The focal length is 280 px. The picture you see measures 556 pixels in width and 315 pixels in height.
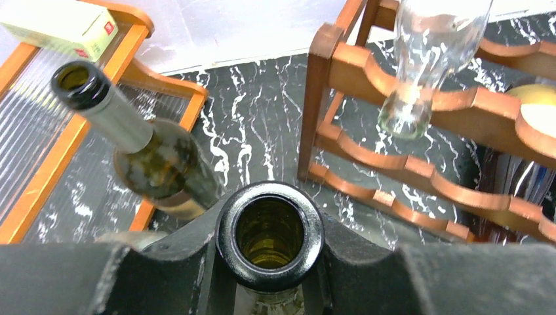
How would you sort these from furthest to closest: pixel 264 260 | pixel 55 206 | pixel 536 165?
pixel 55 206, pixel 536 165, pixel 264 260

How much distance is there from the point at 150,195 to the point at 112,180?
24.7 centimetres

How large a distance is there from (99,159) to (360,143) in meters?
0.424

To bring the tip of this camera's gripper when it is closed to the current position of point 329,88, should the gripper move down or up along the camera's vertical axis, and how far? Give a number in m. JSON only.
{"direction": "up", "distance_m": 0.074}

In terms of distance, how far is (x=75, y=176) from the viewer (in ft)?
1.471

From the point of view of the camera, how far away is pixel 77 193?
1.432ft

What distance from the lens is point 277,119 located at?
475 mm

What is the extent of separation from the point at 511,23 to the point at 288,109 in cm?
46.1

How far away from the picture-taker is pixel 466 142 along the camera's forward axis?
0.440m

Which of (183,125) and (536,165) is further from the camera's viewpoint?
(183,125)

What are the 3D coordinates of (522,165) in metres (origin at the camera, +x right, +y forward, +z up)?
(0.310, 0.347, -0.006)

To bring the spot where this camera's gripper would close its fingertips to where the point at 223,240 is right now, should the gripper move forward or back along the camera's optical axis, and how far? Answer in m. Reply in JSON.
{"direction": "back", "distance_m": 0.067}

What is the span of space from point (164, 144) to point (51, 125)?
181 millimetres

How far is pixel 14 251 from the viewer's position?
0.109 feet

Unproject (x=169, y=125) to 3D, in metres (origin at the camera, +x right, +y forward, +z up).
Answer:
(-0.089, 0.243, 0.030)

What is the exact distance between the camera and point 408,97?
0.172 meters

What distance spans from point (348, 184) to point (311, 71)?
234 mm

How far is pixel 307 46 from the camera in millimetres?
532

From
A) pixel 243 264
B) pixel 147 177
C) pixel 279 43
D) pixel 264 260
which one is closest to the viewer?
pixel 243 264

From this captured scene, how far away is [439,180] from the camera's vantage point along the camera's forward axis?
27.9 centimetres

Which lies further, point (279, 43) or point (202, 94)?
point (279, 43)

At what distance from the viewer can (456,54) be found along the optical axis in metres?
0.175

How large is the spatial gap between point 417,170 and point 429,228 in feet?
0.473

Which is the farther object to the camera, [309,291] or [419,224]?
[419,224]

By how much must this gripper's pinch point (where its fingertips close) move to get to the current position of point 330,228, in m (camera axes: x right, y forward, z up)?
(0.021, -0.058, -0.004)

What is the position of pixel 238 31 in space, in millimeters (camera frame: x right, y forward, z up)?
(-61, 498, 226)

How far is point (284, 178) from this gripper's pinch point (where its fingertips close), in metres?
0.283
